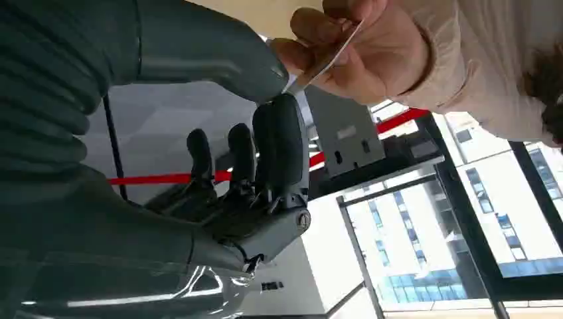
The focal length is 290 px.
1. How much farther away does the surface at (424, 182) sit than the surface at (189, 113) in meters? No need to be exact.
The surface at (424, 182) sits 0.7 m further back.
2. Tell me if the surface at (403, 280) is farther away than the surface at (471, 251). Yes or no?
yes
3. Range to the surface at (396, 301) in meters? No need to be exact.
Depth: 3.4 m.
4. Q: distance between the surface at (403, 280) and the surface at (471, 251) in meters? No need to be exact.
roughly 0.8 m
